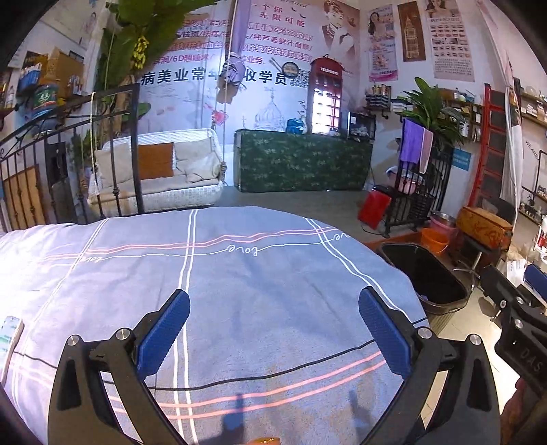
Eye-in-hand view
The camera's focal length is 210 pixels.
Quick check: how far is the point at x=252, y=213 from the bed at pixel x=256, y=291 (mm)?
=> 314 mm
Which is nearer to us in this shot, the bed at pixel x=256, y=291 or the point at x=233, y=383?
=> the point at x=233, y=383
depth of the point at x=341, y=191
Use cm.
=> 284.2 cm
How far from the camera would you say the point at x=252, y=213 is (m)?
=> 0.601 m
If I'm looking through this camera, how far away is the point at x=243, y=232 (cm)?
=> 49.8 cm
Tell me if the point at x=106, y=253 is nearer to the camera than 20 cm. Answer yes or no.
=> no
